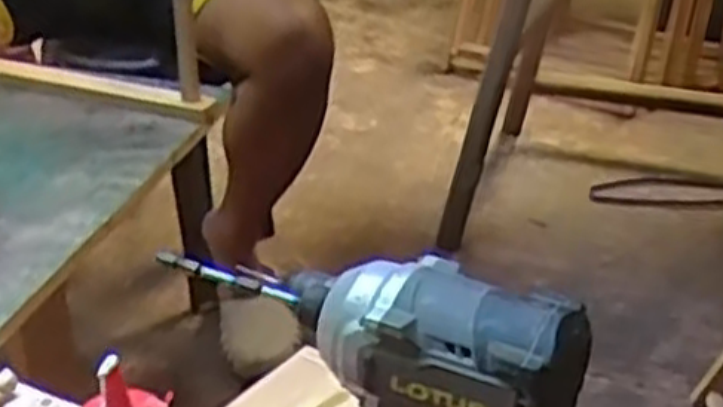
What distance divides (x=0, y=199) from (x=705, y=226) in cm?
162.4

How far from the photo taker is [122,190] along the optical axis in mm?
1211

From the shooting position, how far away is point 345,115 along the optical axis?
2721 mm

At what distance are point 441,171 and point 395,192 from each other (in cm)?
13.9

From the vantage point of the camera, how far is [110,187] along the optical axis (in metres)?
1.213

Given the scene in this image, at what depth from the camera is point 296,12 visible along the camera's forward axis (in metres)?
1.484

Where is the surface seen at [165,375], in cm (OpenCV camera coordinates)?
(-33.3, 29.1, 174.3)

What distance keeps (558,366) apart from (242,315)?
53.86 inches

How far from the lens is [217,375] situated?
5.624 ft

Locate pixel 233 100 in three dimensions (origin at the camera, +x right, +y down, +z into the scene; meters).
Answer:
(-0.198, -0.160, 1.609)

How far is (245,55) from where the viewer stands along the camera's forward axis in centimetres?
155.5

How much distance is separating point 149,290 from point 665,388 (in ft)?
2.987

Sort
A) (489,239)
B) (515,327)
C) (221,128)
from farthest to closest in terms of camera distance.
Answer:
(489,239) > (221,128) > (515,327)

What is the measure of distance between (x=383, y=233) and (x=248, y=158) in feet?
1.836

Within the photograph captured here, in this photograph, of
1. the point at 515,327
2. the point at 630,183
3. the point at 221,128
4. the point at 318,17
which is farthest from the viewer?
the point at 630,183

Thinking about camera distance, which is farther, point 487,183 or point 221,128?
point 487,183

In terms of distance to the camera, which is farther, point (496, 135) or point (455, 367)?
point (496, 135)

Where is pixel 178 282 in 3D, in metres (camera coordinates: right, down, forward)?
(-0.322, 0.141, 1.818)

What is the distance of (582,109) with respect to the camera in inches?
106.09

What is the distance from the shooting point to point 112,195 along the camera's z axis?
1197 mm

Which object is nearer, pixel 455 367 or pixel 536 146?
pixel 455 367

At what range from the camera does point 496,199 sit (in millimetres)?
2362

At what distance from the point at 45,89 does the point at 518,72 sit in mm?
1249
